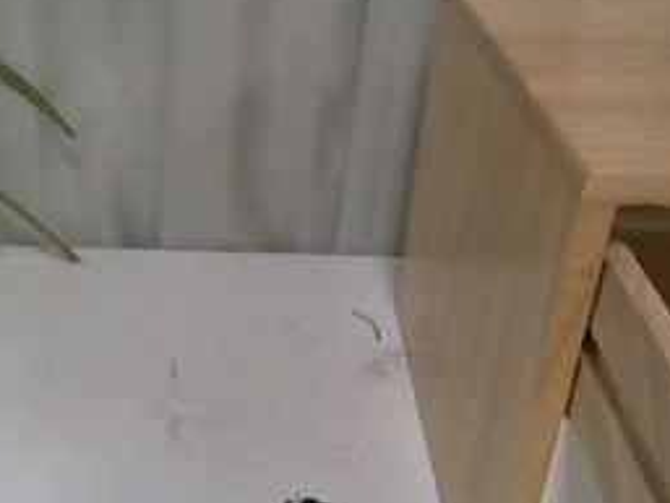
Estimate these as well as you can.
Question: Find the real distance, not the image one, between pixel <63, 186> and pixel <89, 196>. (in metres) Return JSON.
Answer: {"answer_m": 0.018}

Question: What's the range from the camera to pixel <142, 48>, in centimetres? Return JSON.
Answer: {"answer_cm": 62.4}

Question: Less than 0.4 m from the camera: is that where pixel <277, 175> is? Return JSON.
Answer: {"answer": false}

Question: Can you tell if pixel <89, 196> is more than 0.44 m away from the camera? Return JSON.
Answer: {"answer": true}

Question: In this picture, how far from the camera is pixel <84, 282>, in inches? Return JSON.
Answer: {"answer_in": 25.6}

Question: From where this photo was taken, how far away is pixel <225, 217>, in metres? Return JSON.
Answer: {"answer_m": 0.692}

